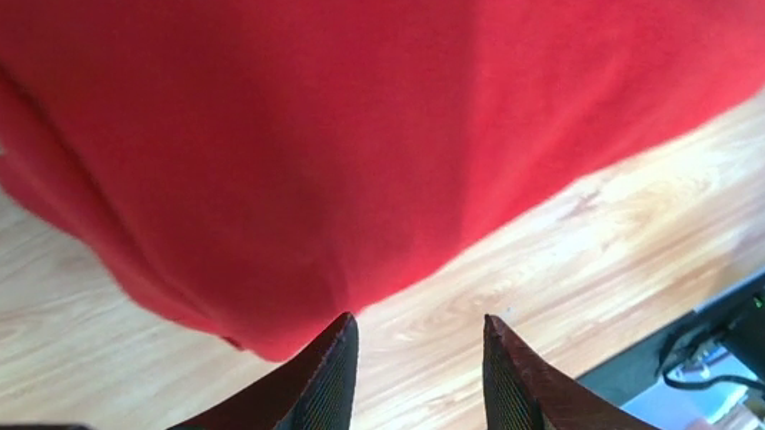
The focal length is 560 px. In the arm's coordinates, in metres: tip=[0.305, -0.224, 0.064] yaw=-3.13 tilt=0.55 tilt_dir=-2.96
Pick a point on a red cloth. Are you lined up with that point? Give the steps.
Red cloth: at (278, 107)
Going straight down, the gripper lands at: (352, 241)
Offset right in the picture ≈ -0.014 m
Offset up in the picture ≈ 0.048 m
Picture right, in the arm's axes = (cos(yaw), sin(yaw)) = (cos(-3.13), sin(-3.13)) = (-1.000, -0.012)
Picture up, in the arm's axes = (-sin(yaw), cos(yaw)) = (0.012, -1.000)
Move = offset right × picture right + offset up × picture up = -0.014 × (-1.000, -0.012) + 0.048 × (0.012, -1.000) = (0.015, -0.048) m
New position = tip + move = (0.305, -0.224) + (0.015, -0.048) = (0.320, -0.272) m
Distance to move = √(0.015² + (-0.048)²) = 0.050 m
Lined up (within 0.02 m)? 0.050 ≥ 0.02, so no
